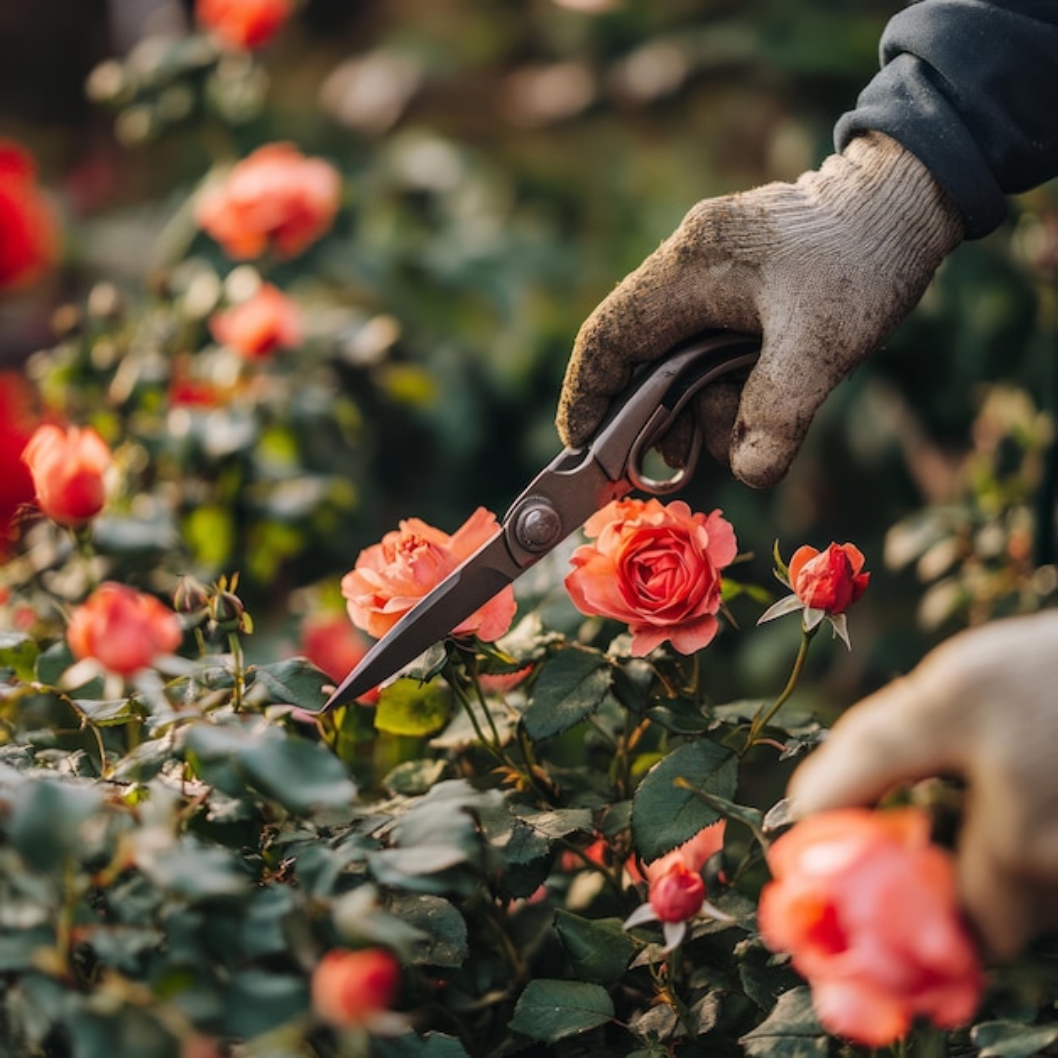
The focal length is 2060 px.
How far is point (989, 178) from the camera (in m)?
0.77
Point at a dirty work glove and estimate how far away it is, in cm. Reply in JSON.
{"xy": [778, 294], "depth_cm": 74.6}
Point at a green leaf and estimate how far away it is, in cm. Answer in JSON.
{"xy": [271, 764], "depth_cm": 60.6}
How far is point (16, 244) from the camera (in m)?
1.00
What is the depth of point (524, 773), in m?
0.75
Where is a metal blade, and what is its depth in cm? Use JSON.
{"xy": [431, 619], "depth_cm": 71.2}
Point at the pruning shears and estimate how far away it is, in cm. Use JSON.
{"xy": [560, 502], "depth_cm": 74.1}
